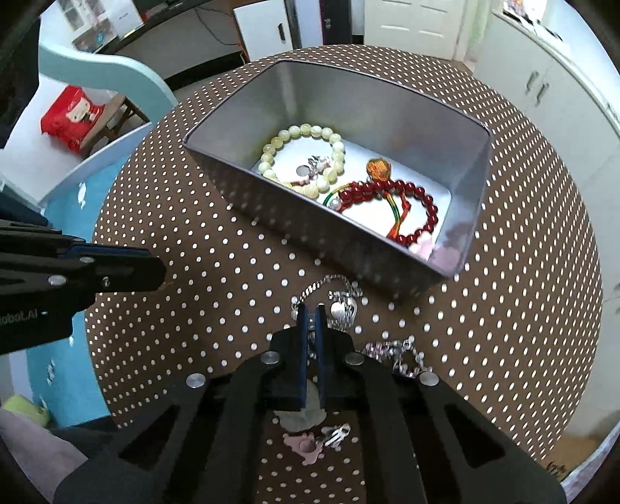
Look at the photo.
Question: Which one is deeper in the image, the metal tin seen at x=388, y=105 or the spot at x=353, y=357?
Answer: the metal tin seen at x=388, y=105

Question: Are the camera and the spot at x=374, y=71 separated by more than 100 millimetres? Answer yes or no.
Answer: yes

Question: Which is farther out, the spot at x=163, y=126 or the spot at x=121, y=235?
Answer: the spot at x=163, y=126

Question: Okay, the spot at x=121, y=300 versus the spot at x=126, y=184: which one's closer to the camera?
Answer: the spot at x=121, y=300

Question: In the actual world, the spot at x=121, y=235 is how far from the metal tin seen at x=388, y=105?
Answer: 226 millimetres

Question: distance camera the spot at x=203, y=346
Answer: 127 millimetres

Question: The spot at x=126, y=184 from the spot at x=353, y=357, distance?
Answer: 249 millimetres

